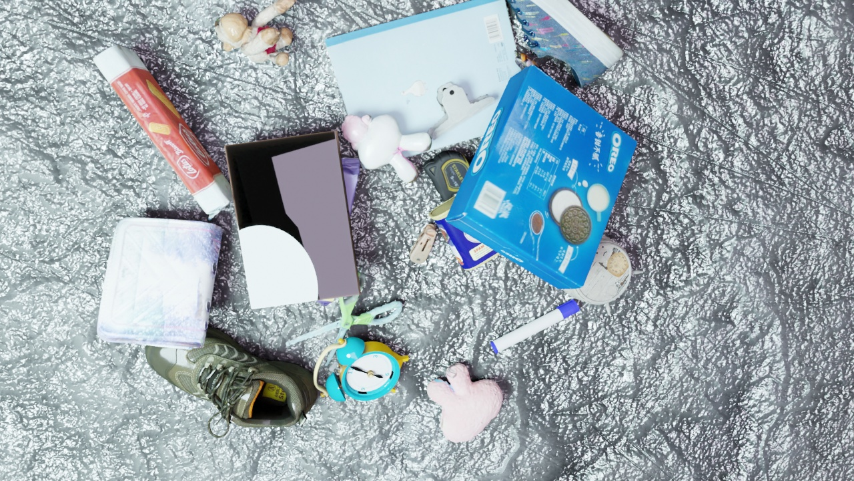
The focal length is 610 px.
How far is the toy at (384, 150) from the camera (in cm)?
81.8
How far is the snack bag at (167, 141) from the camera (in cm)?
76.0
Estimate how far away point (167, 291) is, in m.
0.74
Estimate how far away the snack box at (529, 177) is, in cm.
81.7
